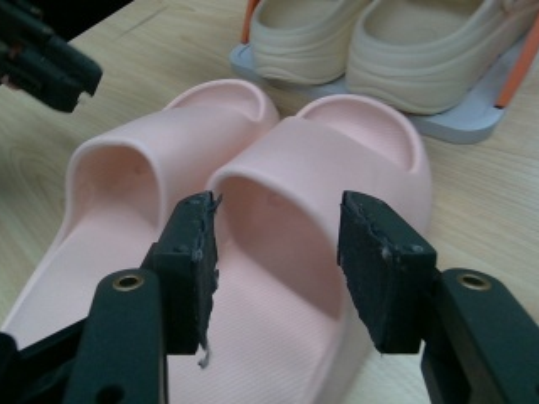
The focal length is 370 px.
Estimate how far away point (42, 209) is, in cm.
30.2
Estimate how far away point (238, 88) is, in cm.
27.5
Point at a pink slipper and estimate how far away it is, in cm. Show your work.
Location: (128, 180)
Edges: (13, 305), (231, 80)
Size in the image = √((231 - 13)² + (305 - 80)²) = 313 px
Actual size ≈ 21.8 cm
Distance from the camera = focal length × actual size / size in the image = 370 × 21.8 / 313 = 25.8 cm
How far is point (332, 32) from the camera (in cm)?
27.0
